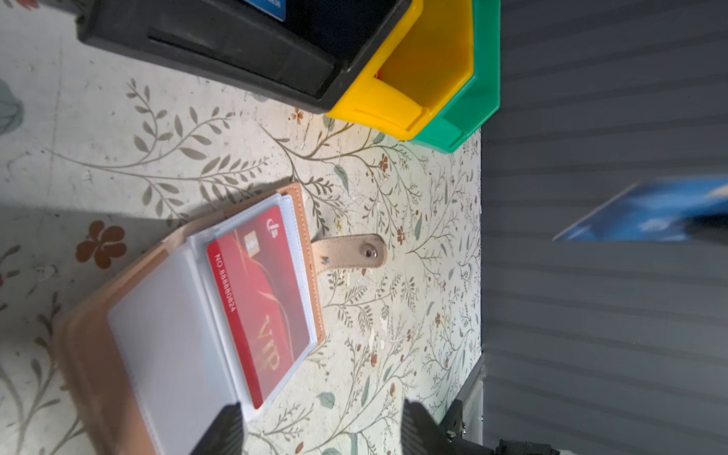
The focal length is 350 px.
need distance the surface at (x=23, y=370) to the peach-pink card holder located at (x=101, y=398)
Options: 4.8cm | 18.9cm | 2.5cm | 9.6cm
2.5cm
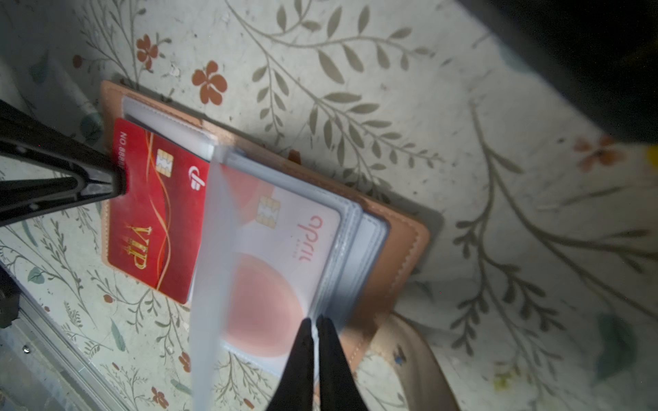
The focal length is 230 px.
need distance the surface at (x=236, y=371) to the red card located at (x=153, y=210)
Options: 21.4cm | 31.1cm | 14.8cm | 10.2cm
10.2cm
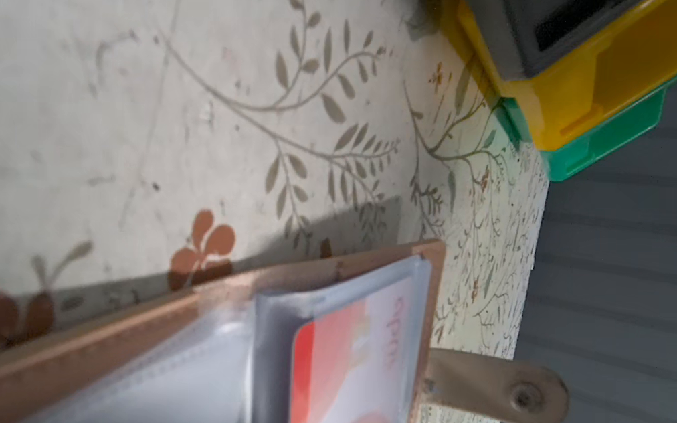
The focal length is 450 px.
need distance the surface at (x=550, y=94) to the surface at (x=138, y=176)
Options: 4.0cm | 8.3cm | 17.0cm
17.0cm
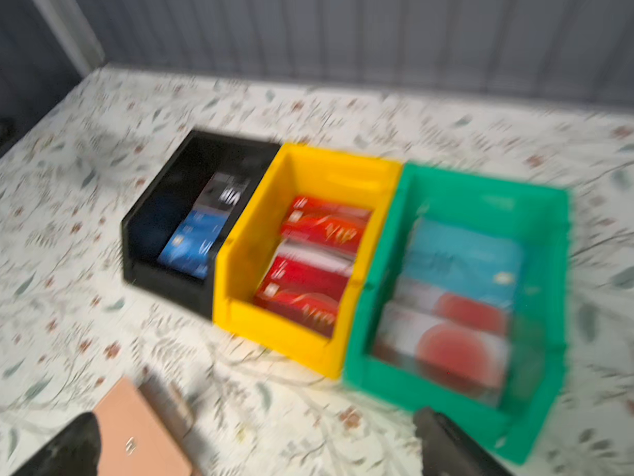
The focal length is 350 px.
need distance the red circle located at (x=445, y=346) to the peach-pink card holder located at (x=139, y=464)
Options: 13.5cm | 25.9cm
25.9cm
